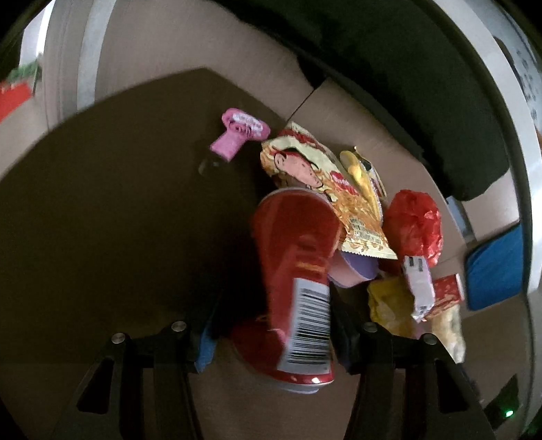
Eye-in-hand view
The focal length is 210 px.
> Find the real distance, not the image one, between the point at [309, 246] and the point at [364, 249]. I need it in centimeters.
6.9 centimeters
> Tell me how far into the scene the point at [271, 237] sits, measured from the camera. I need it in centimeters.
9.4 centimeters
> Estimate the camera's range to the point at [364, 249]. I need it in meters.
0.141 meters
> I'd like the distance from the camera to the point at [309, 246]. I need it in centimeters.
9.4 centimeters
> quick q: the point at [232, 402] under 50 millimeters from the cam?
No
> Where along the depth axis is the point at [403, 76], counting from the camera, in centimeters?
17.2 centimeters
